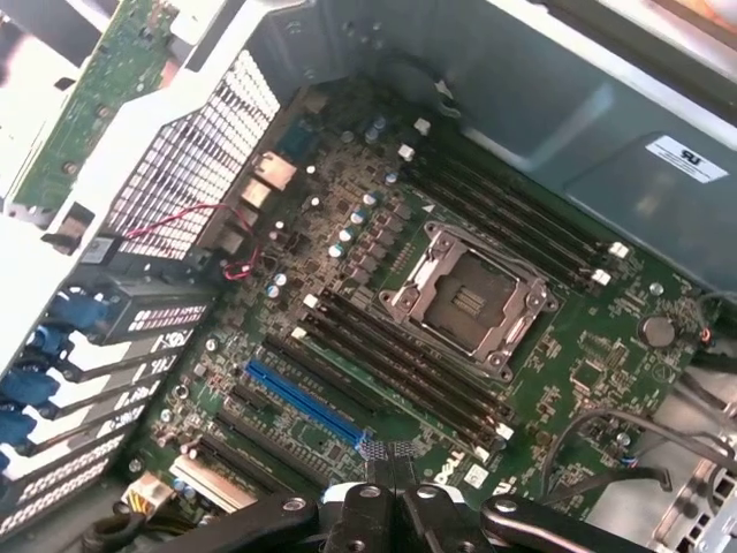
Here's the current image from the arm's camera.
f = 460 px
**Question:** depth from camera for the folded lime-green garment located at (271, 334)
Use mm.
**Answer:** not in frame

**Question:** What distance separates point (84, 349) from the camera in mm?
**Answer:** about 207 mm

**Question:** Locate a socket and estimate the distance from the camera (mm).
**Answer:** (465, 301), 303 mm

